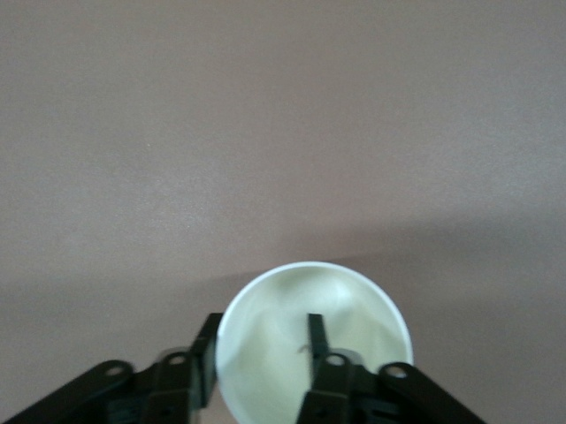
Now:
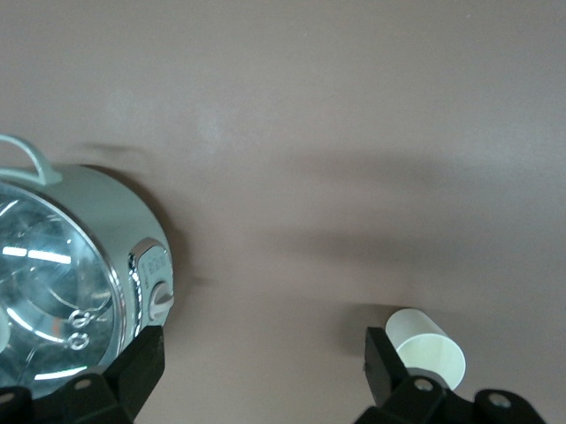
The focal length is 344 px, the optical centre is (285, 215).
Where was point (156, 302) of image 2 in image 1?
out of view
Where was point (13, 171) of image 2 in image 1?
out of view
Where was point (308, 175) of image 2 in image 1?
[54, 64]
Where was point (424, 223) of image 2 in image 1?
[279, 94]
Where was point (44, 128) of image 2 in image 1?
out of view
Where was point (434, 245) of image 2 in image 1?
[309, 129]
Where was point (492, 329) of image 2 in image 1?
[481, 271]
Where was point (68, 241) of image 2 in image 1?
out of view
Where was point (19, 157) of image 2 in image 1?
out of view
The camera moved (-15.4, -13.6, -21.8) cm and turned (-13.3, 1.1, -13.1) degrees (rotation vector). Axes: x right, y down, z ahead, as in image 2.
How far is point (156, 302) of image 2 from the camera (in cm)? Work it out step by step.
Same point in image 1: out of view, so can't triangulate
Depth by eye ~ 34.9 cm
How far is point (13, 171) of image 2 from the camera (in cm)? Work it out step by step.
Same point in image 1: out of view, so can't triangulate
Depth by eye ~ 30.4 cm
